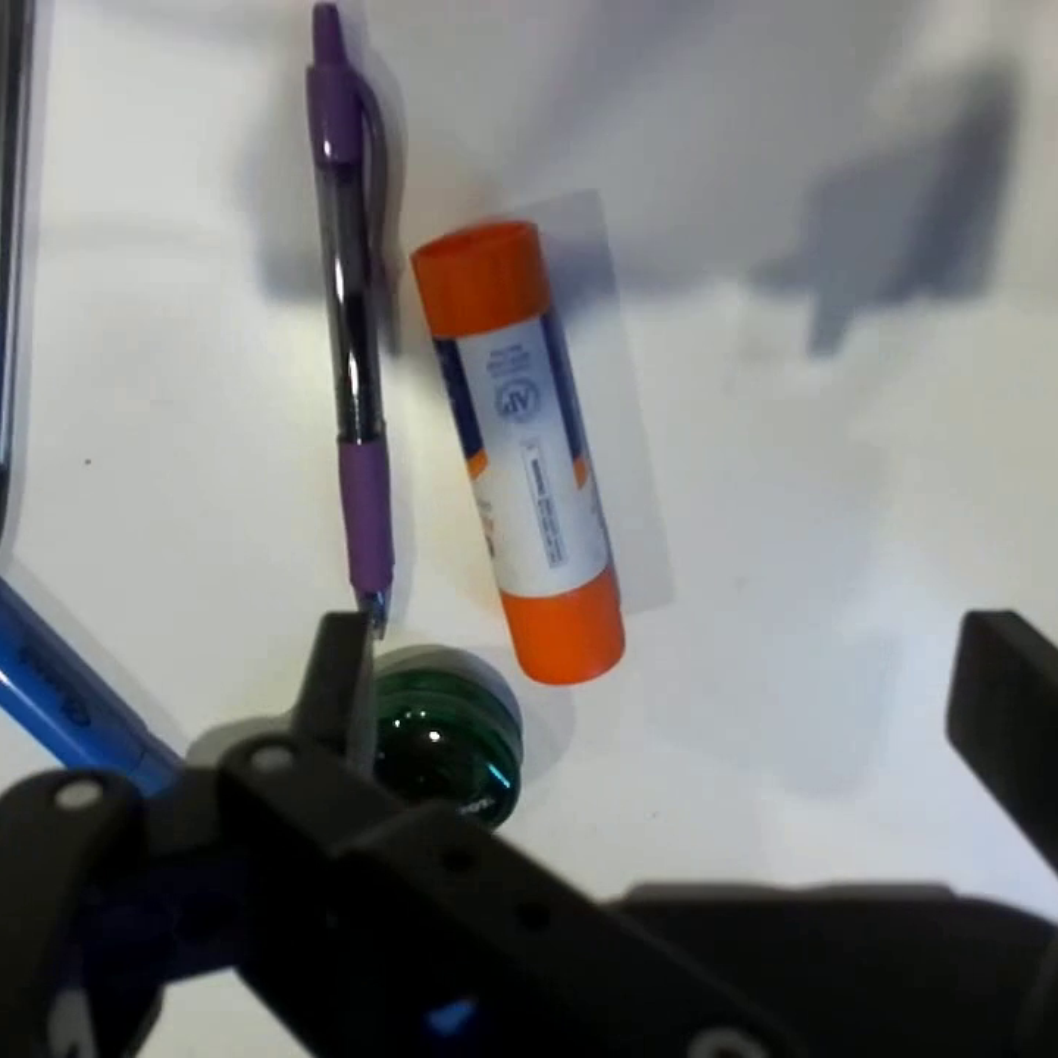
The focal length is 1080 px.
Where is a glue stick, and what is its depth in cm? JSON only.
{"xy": [532, 454], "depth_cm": 23.0}
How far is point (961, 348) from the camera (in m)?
0.26
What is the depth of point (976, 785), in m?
0.31
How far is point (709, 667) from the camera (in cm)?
29.4
